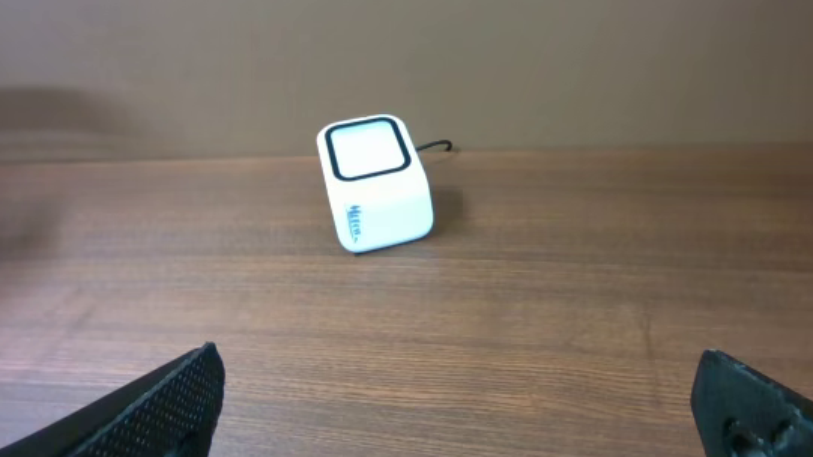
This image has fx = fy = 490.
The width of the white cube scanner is 8.5 centimetres.
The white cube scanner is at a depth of 43.0 centimetres.
